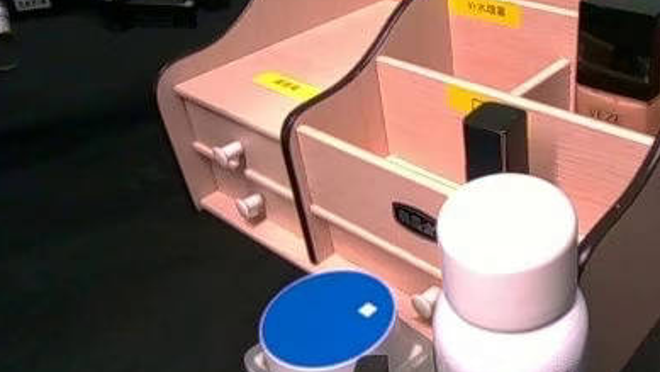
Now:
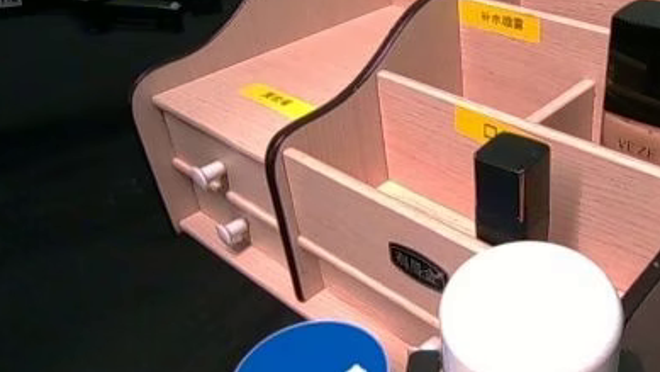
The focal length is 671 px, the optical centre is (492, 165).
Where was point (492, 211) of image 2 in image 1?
[480, 167]
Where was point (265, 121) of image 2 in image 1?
[277, 104]
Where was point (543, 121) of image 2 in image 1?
[524, 94]
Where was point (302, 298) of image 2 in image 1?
[315, 261]
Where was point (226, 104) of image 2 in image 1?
[241, 90]
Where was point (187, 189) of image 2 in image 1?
[206, 170]
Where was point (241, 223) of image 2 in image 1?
[258, 198]
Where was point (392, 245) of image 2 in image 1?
[395, 204]
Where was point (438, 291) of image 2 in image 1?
[436, 242]
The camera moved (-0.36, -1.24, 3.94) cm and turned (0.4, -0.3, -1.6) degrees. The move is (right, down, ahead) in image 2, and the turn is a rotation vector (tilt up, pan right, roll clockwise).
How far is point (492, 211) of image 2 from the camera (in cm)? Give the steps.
Match in image 1: (480, 167)
Lens distortion: small
Without the rotation = (480, 167) rotated by (-0.4, 0.3, 1.6) degrees = (483, 171)
Disparity in y = 171 - 211 = -40 px
Pixels from centre = 171 - 165 = 6 px
Depth = (focal length · move down - pixels from centre · move ahead) / disparity = (671 · (-1.24) - 6 · 3.94) / (-40) = (-832.04 - 23.64) / (-40) = -855.68 / (-40) = 21.4 cm
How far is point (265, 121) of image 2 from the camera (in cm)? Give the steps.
Match in image 1: (277, 104)
Lens distortion: small
Without the rotation = (277, 104) rotated by (-0.4, 0.3, 1.6) degrees = (283, 103)
Disparity in x = 283 - 265 = 18 px
Pixels from centre = 283 - 492 = -209 px
Depth = (focal length · move right - pixels from centre · move ahead) / disparity = (671 · (-0.36) - (-209) · 3.94) / 18 = (-241.56 - (-823.46)) / 18 = 581.9 / 18 = 32.3 cm
